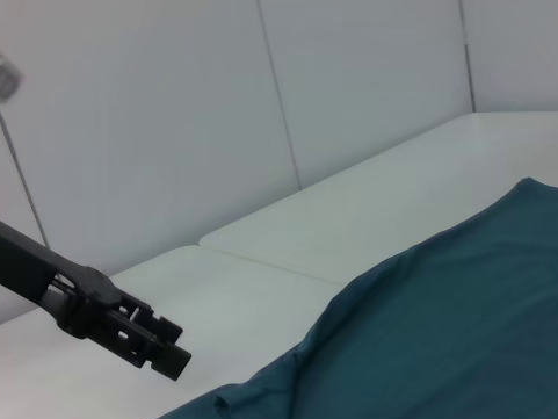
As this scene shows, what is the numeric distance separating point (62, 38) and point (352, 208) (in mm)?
419

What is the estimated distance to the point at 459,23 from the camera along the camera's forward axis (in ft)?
4.032

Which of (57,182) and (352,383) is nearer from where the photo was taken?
(352,383)

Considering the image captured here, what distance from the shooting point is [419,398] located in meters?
0.487

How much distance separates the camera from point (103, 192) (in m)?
0.915

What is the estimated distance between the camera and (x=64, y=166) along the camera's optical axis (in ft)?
2.890

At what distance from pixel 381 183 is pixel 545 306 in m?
0.461

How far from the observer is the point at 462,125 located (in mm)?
1209

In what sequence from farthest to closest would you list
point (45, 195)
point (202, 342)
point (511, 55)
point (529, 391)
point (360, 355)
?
point (511, 55) → point (45, 195) → point (202, 342) → point (360, 355) → point (529, 391)

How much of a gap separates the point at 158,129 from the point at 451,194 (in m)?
0.393

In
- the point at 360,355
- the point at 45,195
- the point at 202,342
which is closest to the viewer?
the point at 360,355

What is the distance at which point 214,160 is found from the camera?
3.272ft

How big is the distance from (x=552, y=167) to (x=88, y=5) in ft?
1.989

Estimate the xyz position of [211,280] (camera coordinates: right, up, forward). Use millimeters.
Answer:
(-78, -82, 813)

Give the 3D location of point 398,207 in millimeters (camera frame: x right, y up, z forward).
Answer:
(151, 3, 891)

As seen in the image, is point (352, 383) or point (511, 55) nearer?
point (352, 383)

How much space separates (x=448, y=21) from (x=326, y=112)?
0.972 feet

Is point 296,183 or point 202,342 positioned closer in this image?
point 202,342

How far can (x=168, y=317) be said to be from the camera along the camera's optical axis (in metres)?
0.743

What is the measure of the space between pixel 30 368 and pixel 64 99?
33.6cm

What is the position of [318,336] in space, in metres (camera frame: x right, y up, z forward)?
(0.033, -0.106, 0.588)

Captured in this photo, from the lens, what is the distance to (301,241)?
2.823ft

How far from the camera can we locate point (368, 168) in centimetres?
109.7
